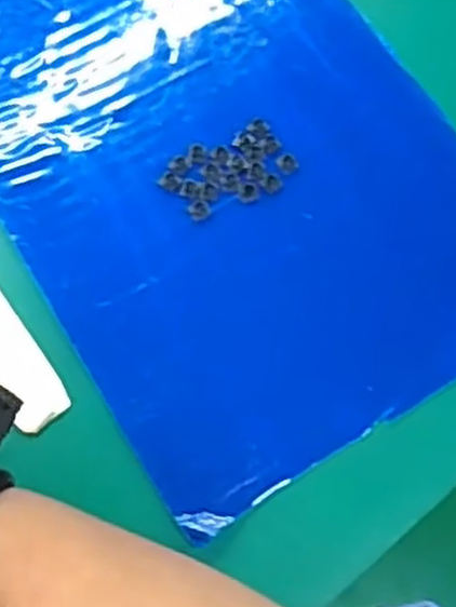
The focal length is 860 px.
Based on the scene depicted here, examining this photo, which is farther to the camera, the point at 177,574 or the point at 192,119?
the point at 192,119

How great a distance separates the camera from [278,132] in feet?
0.970

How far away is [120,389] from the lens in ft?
0.852

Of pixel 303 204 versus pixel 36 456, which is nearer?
pixel 36 456

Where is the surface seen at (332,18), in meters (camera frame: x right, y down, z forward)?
(0.037, -0.102, 0.315)

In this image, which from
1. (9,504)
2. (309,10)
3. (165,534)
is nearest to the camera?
(9,504)

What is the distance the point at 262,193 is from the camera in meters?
0.289

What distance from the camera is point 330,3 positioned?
1.041ft

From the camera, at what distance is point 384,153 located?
0.963ft

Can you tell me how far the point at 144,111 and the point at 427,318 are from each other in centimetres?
11.7

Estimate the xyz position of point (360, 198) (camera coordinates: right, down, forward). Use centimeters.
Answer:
(4.4, -3.5, 28.9)

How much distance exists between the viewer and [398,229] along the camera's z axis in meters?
0.284

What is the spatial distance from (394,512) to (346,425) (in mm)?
29

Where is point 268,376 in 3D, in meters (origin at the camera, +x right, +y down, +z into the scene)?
(0.012, 0.023, 0.266)

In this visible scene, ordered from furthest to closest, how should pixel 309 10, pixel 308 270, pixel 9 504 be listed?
1. pixel 309 10
2. pixel 308 270
3. pixel 9 504

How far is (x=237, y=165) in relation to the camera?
29.1cm

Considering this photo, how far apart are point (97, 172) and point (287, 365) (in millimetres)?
91

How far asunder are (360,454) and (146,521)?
0.216 ft

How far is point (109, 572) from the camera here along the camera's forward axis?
19.4cm

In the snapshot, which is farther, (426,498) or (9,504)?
(426,498)

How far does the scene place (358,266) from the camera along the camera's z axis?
11.04 inches

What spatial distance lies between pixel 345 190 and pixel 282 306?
46 mm
